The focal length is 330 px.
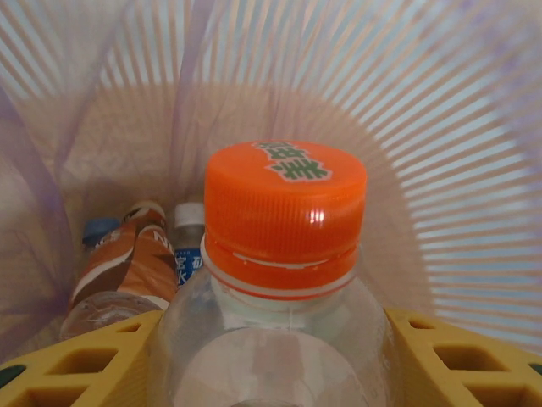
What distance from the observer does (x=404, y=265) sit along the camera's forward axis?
0.179m

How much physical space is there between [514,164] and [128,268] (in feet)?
0.599

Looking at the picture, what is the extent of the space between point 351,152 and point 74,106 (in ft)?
0.462

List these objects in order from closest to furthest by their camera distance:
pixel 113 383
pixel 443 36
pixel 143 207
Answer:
pixel 113 383 < pixel 443 36 < pixel 143 207

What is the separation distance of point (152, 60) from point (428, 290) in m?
0.164

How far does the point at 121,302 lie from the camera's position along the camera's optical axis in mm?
166

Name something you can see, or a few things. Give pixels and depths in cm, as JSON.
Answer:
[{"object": "orange-brown labelled bottle", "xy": [127, 254], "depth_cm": 19.2}, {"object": "white-capped bottle", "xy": [188, 246], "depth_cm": 27.1}, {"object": "orange cap", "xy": [284, 212], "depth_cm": 5.4}]

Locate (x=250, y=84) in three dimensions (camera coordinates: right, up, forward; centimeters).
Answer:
(-0.8, 5.7, 16.0)

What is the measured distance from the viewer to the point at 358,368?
6.4cm

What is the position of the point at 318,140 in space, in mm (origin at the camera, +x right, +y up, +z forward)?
(31, 38, 202)

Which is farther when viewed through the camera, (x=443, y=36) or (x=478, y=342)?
(x=443, y=36)

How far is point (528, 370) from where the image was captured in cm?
6.0

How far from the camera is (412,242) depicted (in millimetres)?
171

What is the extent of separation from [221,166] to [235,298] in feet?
0.084

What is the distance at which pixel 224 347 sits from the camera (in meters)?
0.061

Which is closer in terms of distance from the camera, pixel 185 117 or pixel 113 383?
pixel 113 383

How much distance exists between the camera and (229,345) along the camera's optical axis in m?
0.061

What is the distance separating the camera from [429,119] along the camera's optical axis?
0.455 feet
